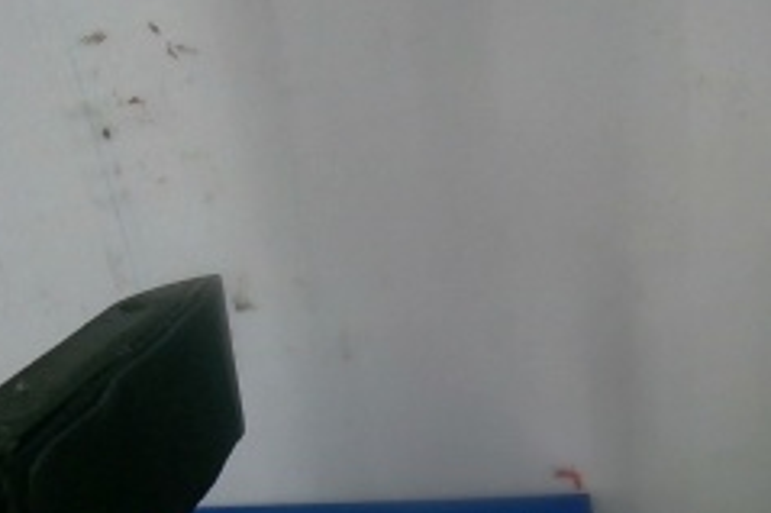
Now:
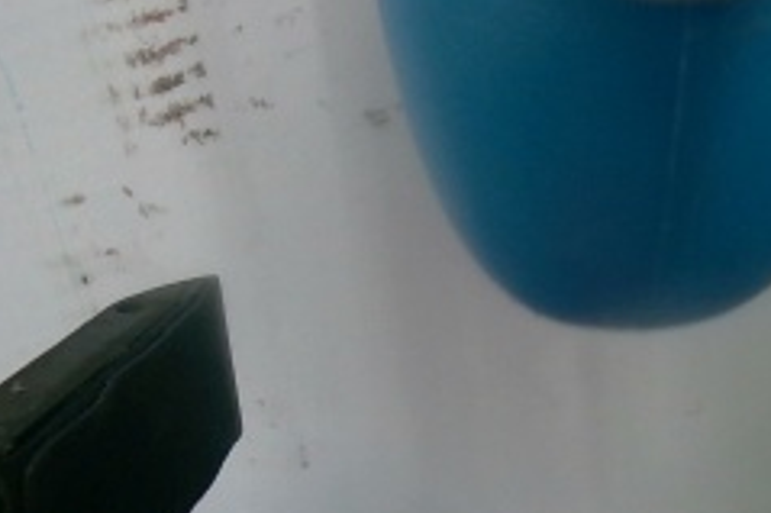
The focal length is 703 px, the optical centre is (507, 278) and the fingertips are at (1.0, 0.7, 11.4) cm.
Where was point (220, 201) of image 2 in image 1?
[258, 41]
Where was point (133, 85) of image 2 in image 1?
out of view
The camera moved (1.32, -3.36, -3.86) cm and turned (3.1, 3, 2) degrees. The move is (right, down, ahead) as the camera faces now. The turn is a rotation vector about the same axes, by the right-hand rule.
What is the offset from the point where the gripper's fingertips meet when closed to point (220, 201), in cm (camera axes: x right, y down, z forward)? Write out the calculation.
Match in image 1: (258, 41)
Lens distortion: small
Corrected for the turn = (258, 41) rotated by (-3.1, -3, -2) degrees = (213, 88)
Shift in y = 88 - 201 = -113 px
Pixels from centre = 88 - 278 = -190 px
Depth = (focal length · move down - pixels from centre · move ahead) / shift = (703 · (-3.36) - (-190) · (-3.86)) / (-113) = (-2362.08 - 733.4) / (-113) = -3095.48 / (-113) = 27.4 cm
Right of the camera = (x - centre x) · depth / focal length = (220 - 507) · 27.4 / 703 = -11.2 cm
Down from the camera = (y - centre y) · depth / focal length = (201 - 278) · 27.4 / 703 = -3.0 cm
Offset = (right, down, depth) - fingertips = (-11.2, -3.0, 27.4) - (1.0, 0.7, 11.4) = (-12.2, -3.7, 16.0) cm
Between the fingers? no
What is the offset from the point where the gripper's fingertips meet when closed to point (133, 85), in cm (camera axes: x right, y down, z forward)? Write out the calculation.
Match in image 1: out of view, so can't triangulate
Depth by eye ≈ 26.2 cm
Right of the camera ≈ -14.1 cm
Down from the camera ≈ -7.3 cm
Offset = (right, down, depth) - fingertips = (-14.1, -7.3, 26.2) - (1.0, 0.7, 11.4) = (-15.1, -8.0, 14.8) cm
Between the fingers? no
